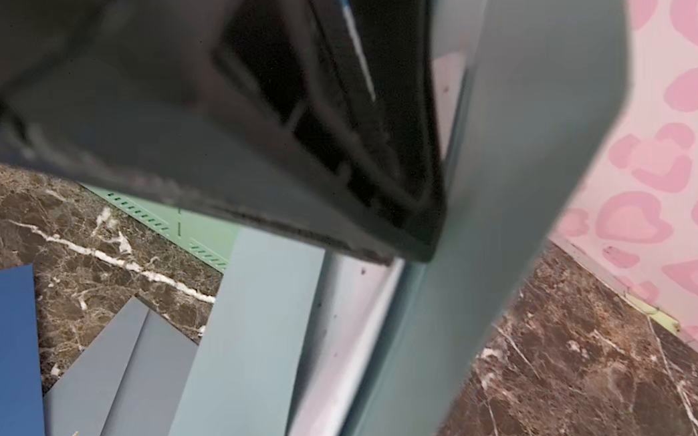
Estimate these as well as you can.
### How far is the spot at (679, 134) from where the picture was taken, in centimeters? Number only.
45

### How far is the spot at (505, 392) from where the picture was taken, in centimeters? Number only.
43

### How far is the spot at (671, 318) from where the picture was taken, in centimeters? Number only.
57

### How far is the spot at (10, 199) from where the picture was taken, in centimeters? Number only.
36

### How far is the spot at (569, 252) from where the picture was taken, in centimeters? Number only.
55

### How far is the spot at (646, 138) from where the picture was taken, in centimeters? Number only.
46

